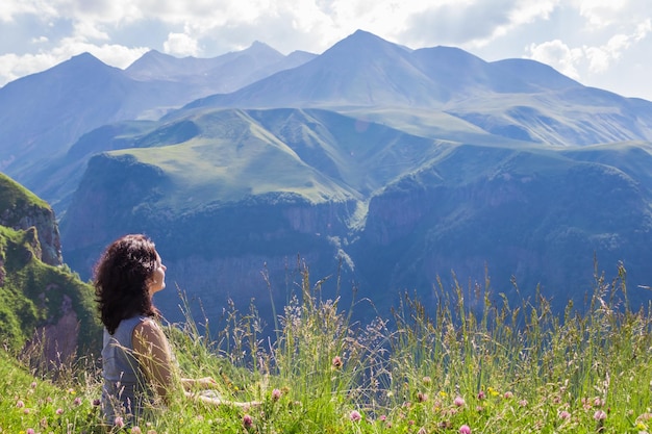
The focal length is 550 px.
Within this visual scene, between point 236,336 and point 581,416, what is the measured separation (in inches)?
106

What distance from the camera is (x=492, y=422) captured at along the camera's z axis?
3.37 metres

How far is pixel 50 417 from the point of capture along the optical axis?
5.00 m

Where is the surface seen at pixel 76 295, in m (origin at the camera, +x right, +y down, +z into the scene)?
(-31.69, 9.92, 70.50)

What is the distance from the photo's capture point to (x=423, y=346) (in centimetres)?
455

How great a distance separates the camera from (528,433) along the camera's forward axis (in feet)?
11.0

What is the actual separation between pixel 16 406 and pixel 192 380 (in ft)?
5.83

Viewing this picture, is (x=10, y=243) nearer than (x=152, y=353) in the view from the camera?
No

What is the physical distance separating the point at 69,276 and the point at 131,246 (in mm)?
76404

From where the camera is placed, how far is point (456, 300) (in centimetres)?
460

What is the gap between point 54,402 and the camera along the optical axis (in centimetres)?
523

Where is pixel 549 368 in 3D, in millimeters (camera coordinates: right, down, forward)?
(1796, 1222, 4461)

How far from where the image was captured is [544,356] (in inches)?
170

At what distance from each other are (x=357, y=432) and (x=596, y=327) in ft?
6.70

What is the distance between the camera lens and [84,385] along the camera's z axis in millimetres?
6629

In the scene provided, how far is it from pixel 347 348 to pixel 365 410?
516 mm

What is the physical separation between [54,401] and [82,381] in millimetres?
2147

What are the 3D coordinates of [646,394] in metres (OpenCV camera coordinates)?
(2.24, 1.25, 3.89)

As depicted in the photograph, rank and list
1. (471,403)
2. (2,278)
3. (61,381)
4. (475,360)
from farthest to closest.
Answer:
1. (2,278)
2. (61,381)
3. (475,360)
4. (471,403)

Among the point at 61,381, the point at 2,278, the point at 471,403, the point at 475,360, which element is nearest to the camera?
the point at 471,403

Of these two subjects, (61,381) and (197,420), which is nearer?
(197,420)

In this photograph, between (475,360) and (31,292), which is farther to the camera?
(31,292)

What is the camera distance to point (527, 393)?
431 cm
